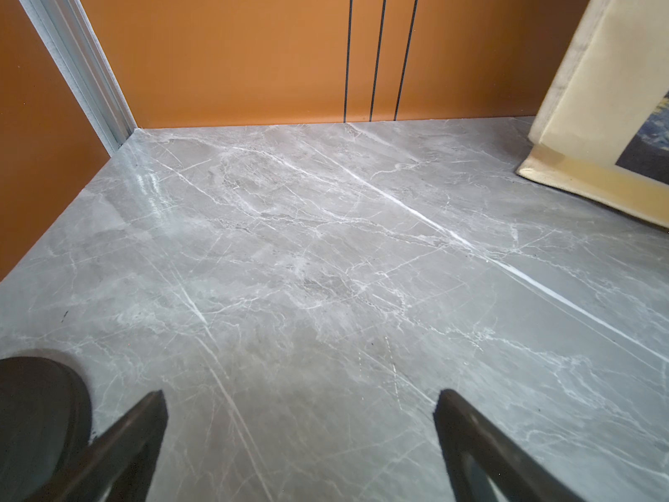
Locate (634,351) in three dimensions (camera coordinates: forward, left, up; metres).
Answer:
(0.193, -0.179, -0.057)

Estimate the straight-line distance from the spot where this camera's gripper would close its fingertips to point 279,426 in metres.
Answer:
0.074

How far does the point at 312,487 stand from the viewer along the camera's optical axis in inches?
5.44

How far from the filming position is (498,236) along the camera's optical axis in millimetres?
254

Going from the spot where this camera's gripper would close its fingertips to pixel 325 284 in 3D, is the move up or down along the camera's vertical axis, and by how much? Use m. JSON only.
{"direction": "up", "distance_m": 0.025}

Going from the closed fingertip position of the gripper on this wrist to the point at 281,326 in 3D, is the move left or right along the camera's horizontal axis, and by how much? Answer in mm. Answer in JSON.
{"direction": "left", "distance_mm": 27}

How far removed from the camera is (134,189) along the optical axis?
28.5 centimetres

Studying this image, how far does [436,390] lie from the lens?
17.1 cm

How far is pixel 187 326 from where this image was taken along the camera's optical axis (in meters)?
0.187

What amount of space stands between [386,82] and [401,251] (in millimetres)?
262

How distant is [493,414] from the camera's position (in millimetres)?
165

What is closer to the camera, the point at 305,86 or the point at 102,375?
the point at 102,375

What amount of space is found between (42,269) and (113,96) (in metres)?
0.272

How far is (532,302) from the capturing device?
0.213 m

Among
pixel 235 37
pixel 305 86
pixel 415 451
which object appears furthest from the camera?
pixel 305 86

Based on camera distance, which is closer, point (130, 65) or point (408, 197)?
point (408, 197)

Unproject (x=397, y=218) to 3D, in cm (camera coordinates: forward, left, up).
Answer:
(26.6, -5.6, 2.8)

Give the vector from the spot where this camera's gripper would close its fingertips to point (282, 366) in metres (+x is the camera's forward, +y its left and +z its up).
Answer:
(0.078, 0.022, -0.019)

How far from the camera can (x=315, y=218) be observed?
0.263m

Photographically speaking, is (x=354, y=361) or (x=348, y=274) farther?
(x=348, y=274)

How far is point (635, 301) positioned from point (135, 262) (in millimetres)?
372

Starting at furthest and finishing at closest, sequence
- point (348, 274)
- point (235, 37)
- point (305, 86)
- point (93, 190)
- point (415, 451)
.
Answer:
point (305, 86), point (235, 37), point (93, 190), point (348, 274), point (415, 451)

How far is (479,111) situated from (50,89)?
552 millimetres

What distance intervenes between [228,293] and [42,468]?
0.124 m

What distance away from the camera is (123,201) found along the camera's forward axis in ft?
0.888

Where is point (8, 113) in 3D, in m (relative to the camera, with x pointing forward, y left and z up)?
(0.241, 0.325, 0.128)
